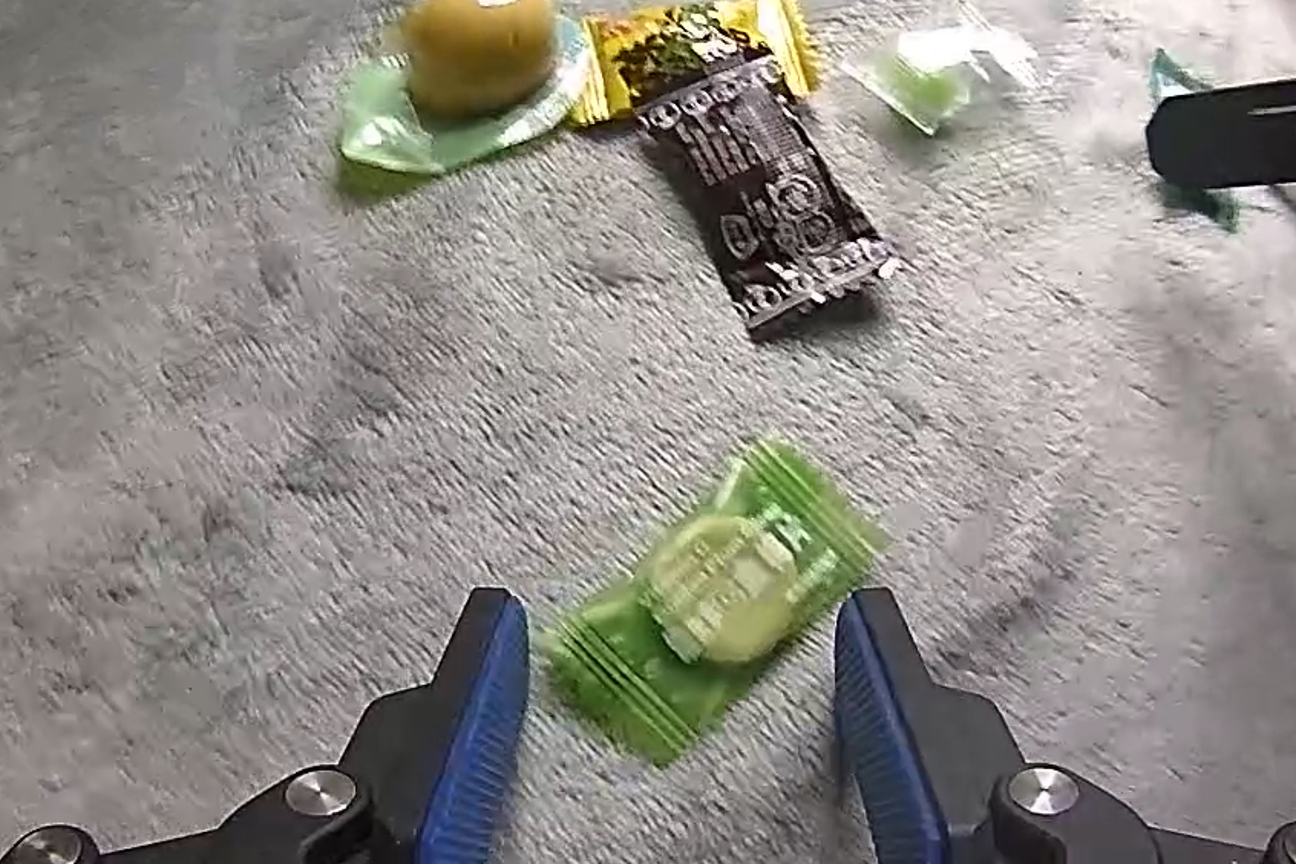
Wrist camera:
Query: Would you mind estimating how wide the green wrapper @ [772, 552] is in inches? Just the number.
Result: 0.9
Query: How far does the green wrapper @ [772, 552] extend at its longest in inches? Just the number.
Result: 2.0
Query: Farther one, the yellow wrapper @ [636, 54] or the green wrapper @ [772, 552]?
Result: yellow wrapper
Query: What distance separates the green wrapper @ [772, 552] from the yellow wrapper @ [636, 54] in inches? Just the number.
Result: 3.7
